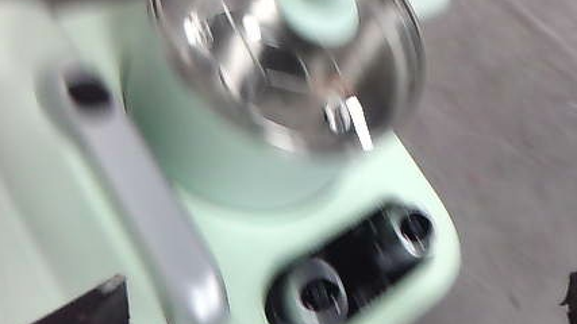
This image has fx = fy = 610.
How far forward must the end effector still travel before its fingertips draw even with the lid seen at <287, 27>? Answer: I'd say 20.8 centimetres.
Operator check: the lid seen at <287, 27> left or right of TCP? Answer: Looks like left.
